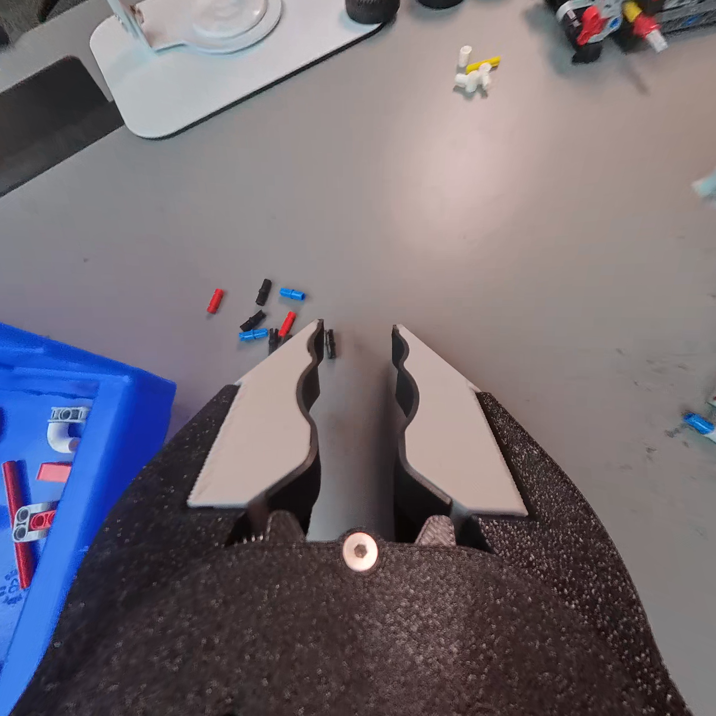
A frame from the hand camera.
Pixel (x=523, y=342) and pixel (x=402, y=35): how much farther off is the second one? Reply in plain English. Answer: About 7.2 cm further away.
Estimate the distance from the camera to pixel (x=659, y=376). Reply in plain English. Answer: Estimated at 14.8 cm.
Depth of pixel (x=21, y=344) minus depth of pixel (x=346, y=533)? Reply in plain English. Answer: -5.0 cm, approximately.
